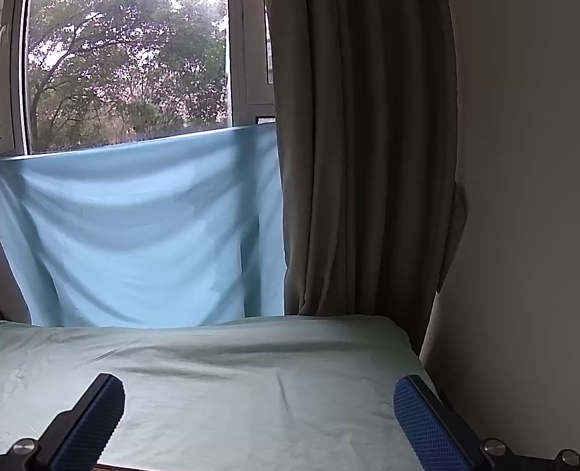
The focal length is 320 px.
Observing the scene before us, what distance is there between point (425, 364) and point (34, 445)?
125.0 cm

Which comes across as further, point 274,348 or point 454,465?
point 274,348

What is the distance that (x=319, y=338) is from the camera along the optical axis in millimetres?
847

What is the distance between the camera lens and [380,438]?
566 millimetres

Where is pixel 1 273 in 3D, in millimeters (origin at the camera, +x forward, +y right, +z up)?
(830, -1070, -94)

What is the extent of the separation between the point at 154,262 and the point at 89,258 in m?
0.259

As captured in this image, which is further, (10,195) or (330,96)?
(10,195)

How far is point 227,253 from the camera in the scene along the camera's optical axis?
3.545ft

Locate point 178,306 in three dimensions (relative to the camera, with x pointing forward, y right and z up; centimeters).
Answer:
(110.5, -40.7, -25.5)

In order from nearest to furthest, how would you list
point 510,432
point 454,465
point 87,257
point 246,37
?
point 454,465 → point 510,432 → point 246,37 → point 87,257

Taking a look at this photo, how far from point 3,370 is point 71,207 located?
607 millimetres

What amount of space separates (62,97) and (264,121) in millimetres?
719

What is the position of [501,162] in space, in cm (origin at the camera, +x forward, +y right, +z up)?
(66.5, 53.3, 20.3)

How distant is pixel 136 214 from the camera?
3.196 ft

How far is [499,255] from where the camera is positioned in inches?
27.66

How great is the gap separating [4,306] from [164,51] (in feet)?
3.654

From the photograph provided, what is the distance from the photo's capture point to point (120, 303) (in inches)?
41.71

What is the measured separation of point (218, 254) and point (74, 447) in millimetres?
1030

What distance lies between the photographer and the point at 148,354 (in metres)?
0.769

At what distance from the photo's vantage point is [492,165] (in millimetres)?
701

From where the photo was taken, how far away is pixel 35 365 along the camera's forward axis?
67.6cm

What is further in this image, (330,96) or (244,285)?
(244,285)

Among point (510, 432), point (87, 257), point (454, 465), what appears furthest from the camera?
point (87, 257)
